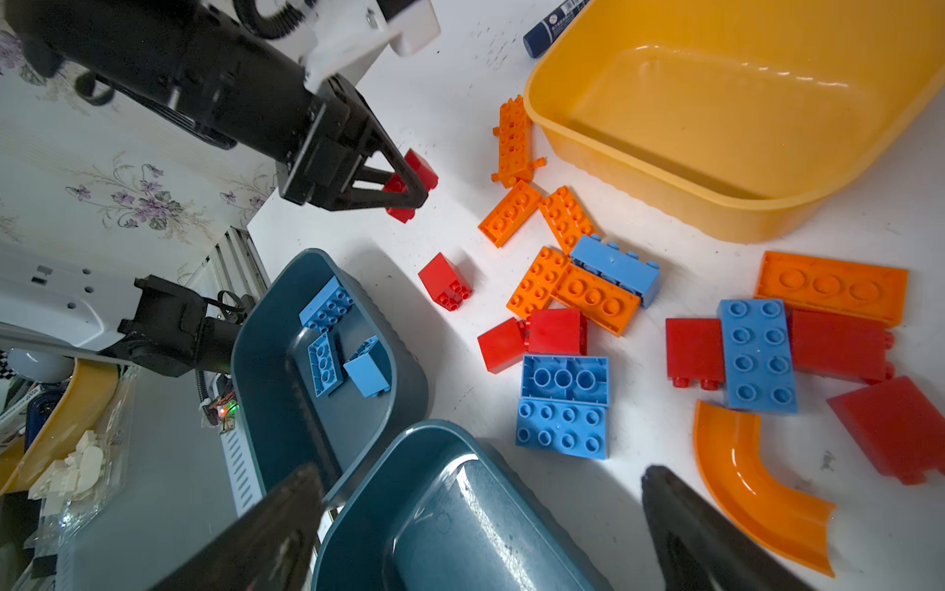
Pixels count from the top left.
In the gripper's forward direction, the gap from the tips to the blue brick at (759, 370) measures 92 mm.
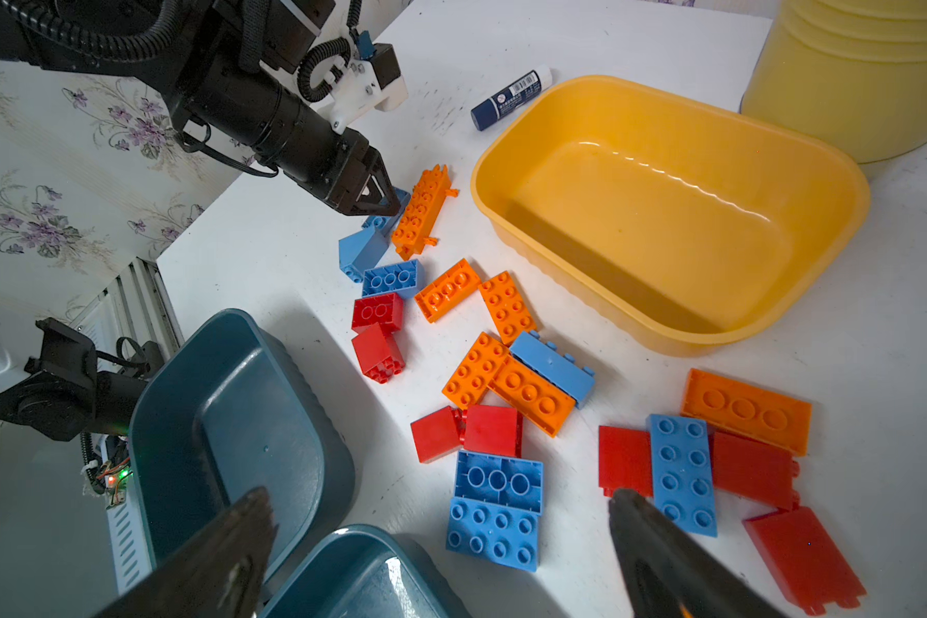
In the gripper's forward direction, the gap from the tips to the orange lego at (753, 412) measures 108 mm.
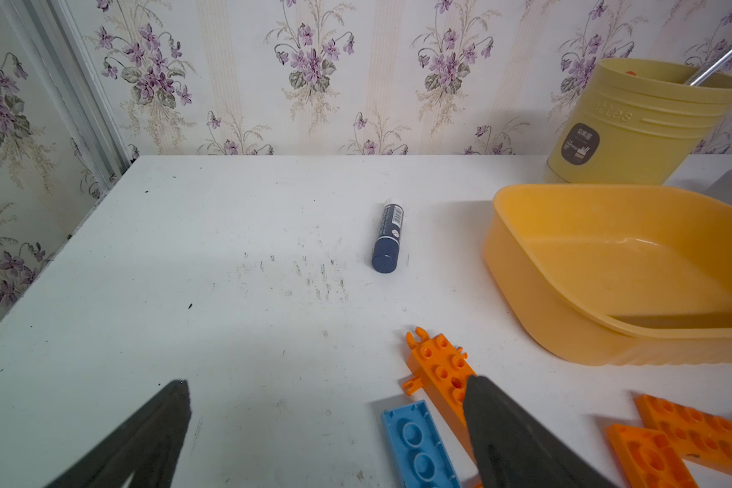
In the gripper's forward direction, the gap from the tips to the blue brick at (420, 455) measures 37 mm.
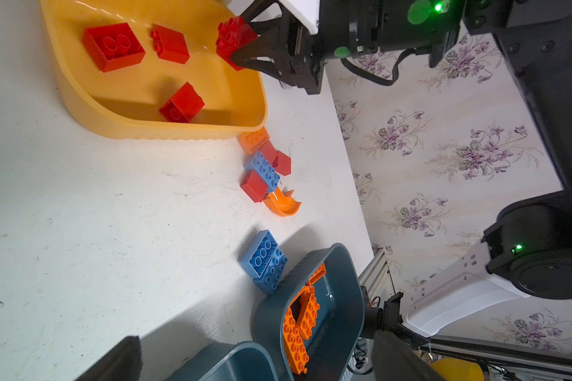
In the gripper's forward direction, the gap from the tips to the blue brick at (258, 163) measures 316 mm.
